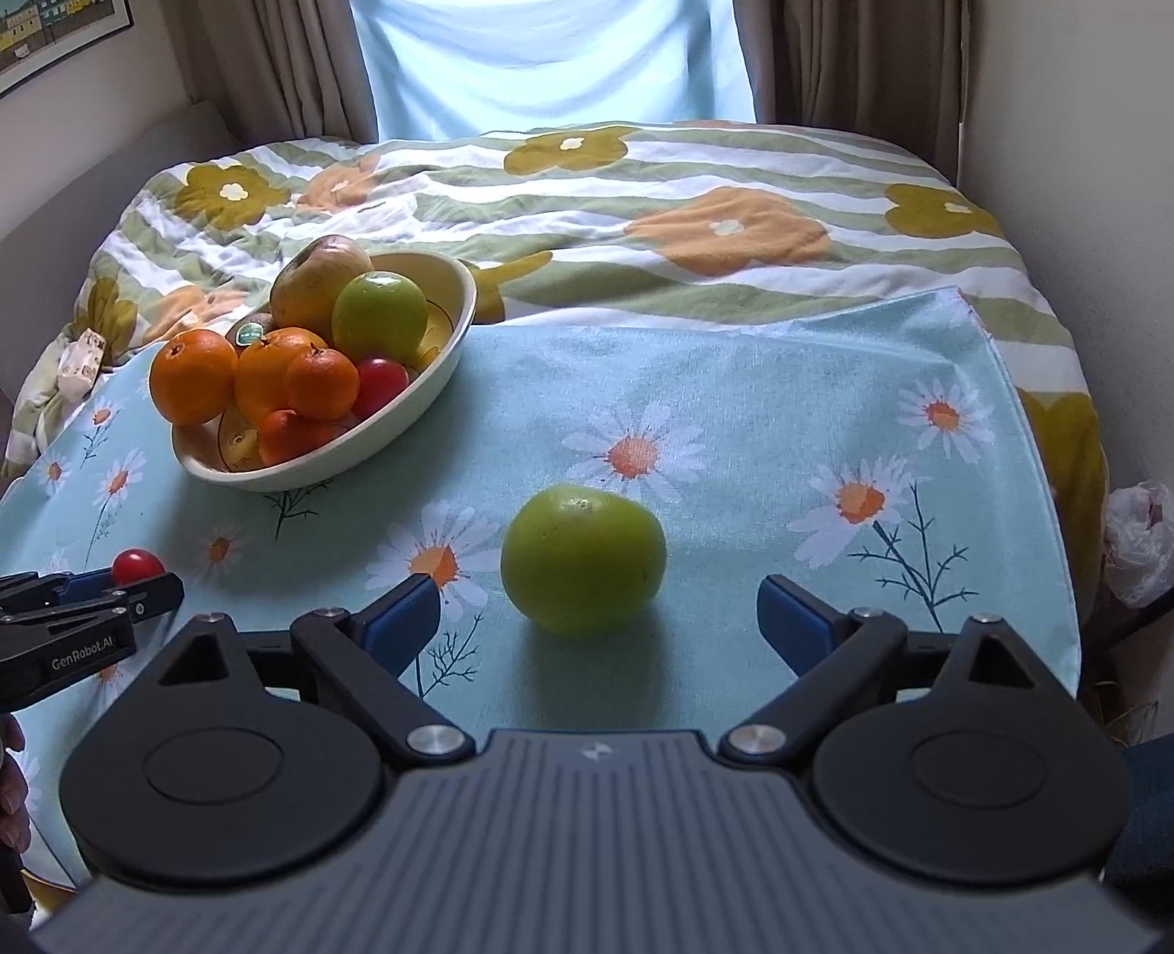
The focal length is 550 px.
[request] One statement says the bowl located at <202, 448> is right of the image centre; another says it is left. Which should be accepted, the second or the first?
[reply] The second.
[request] Which side of the image centre is crowded by the bowl located at <202, 448>, left or right?
[reply] Left.
